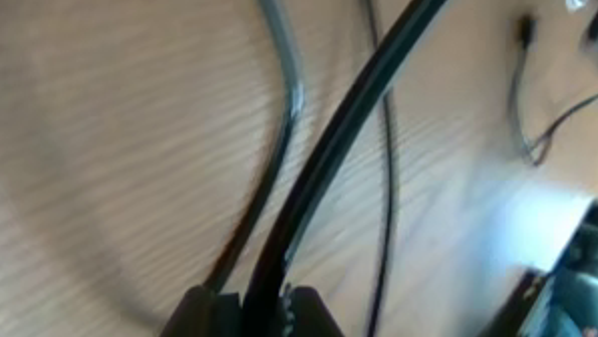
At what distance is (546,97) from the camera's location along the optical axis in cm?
60.1

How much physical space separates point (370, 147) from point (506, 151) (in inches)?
9.84

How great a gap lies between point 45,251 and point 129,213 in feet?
0.090

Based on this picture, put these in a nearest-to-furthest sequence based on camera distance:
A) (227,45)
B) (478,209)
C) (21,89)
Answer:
(21,89)
(227,45)
(478,209)

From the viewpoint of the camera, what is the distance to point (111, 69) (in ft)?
0.523

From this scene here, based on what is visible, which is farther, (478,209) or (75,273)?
(478,209)

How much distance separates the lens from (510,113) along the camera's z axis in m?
0.503

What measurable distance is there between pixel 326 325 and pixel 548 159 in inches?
25.12

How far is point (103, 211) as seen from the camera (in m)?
0.171

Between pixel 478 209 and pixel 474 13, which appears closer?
pixel 474 13

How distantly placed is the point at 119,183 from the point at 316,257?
12.6 cm

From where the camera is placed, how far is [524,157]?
1.884ft

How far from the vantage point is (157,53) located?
0.564 feet

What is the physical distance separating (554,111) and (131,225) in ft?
1.799

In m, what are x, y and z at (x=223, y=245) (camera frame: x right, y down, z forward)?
(-0.026, 0.025, 0.223)

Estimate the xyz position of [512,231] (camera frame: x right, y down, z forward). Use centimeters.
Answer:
(18.7, 5.4, 59.7)

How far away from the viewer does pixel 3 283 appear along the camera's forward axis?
15.0cm

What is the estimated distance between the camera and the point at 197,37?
184mm

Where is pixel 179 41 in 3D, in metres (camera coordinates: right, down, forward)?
(-0.033, -0.036, 0.178)

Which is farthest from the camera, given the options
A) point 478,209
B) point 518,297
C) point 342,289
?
point 518,297

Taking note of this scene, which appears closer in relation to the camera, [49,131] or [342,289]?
[49,131]

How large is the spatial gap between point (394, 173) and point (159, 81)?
184 millimetres

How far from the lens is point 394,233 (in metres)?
0.355
